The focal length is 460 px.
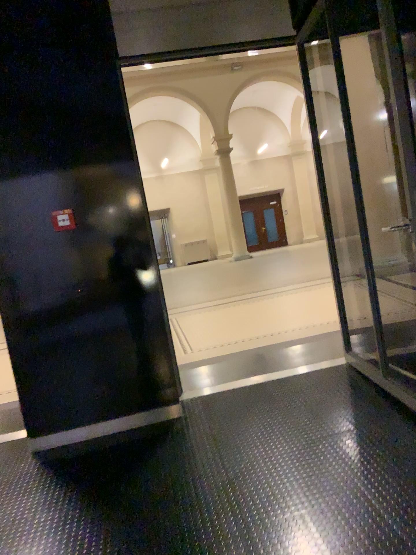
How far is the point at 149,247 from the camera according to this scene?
3.17 m

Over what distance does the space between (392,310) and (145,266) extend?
1607 mm

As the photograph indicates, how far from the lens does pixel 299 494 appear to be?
214 cm

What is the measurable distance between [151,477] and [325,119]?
3780mm

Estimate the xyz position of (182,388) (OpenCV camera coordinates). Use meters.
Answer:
(-0.20, 0.93, 3.69)

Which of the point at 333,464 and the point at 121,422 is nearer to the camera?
the point at 333,464

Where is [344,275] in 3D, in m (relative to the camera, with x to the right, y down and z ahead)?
(1.09, 0.03, 3.66)

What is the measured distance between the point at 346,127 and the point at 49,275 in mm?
2103

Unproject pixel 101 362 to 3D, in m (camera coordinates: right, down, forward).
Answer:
(-0.71, 0.61, 3.12)

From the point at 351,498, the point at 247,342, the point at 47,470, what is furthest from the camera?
the point at 247,342

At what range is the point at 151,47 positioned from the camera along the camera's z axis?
131 inches

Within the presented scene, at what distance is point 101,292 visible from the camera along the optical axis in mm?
3059

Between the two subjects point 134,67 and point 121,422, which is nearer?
point 121,422

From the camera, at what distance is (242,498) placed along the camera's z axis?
85.8 inches

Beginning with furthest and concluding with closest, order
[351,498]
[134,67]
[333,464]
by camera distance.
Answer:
[134,67] → [333,464] → [351,498]

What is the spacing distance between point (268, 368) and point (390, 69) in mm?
2482

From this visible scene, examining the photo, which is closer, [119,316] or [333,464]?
[333,464]

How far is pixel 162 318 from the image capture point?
10.4 feet

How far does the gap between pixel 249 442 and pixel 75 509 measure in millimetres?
997

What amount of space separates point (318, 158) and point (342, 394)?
69.2 inches

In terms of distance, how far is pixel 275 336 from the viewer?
191 inches

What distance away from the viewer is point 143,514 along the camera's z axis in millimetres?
2188

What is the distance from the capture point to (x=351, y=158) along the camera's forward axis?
9.46 ft
